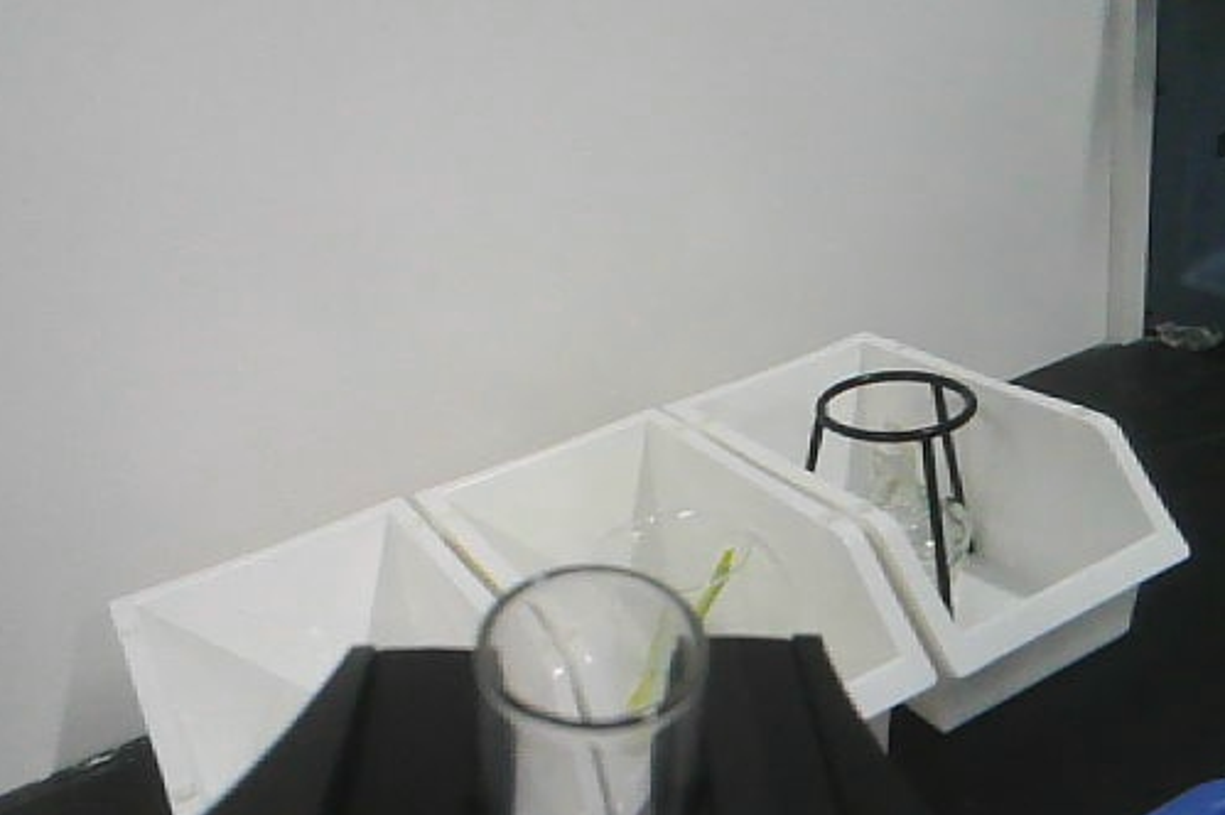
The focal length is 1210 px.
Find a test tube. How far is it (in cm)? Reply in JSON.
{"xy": [590, 801], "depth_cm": 9.3}
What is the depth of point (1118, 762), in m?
0.561
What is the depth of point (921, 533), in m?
0.625
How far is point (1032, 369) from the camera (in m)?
0.950
